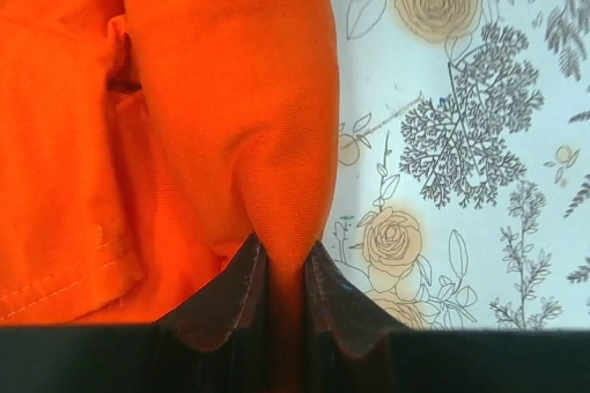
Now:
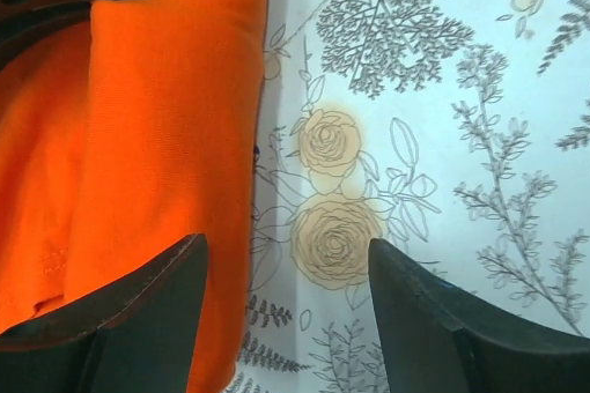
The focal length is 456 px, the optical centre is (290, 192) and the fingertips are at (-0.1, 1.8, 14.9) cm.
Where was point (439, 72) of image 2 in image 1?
[495, 197]
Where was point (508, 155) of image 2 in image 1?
[534, 280]
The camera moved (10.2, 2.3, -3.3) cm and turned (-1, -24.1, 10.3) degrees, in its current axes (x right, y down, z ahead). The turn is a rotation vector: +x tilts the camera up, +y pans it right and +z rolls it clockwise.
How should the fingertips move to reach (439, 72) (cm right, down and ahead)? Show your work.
In image 1: (495, 197)
Lens distortion: small
With the camera's turn undone = (495, 197) rotated by (1, 24.1, -10.3) degrees = (796, 117)
Parallax in x = 796 − 439 = 357 px
Pixels from centre = 796 − 290 = 506 px
Depth = (focal length × move right − pixels from centre × move ahead) / parallax = (456 × 10.2 − 506 × (-3.3)) / 357 = (4651.2 − (-1669.8)) / 357 = 6321 / 357 = 17.7 cm
Right of the camera = (x − centre x) × depth / focal length = (439 − 290) × 17.7 / 456 = 5.8 cm
Down from the camera = (y − centre y) × depth / focal length = (72 − 192) × 17.7 / 456 = -4.7 cm
From the fingertips = (right, down, depth) − fingertips = (5.8, -4.7, 17.7) − (-0.1, 1.8, 14.9) = (5.9, -6.5, 2.8) cm
Between the fingers? no
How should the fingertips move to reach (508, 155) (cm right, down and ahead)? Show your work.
In image 1: (534, 280)
Lens distortion: small
With the camera's turn undone = (534, 280) rotated by (1, 24.1, -10.3) degrees = (896, 222)
Parallax in x = 896 − 508 = 388 px
Pixels from centre = 896 − 290 = 606 px
Depth = (focal length × move right − pixels from centre × move ahead) / parallax = (456 × 10.2 − 606 × (-3.3)) / 388 = (4651.2 − (-1999.8)) / 388 = 6651 / 388 = 17.1 cm
Right of the camera = (x − centre x) × depth / focal length = (508 − 290) × 17.1 / 456 = 8.2 cm
Down from the camera = (y − centre y) × depth / focal length = (155 − 192) × 17.1 / 456 = -1.4 cm
From the fingertips = (right, down, depth) − fingertips = (8.2, -1.4, 17.1) − (-0.1, 1.8, 14.9) = (8.3, -3.2, 2.2) cm
Between the fingers? no
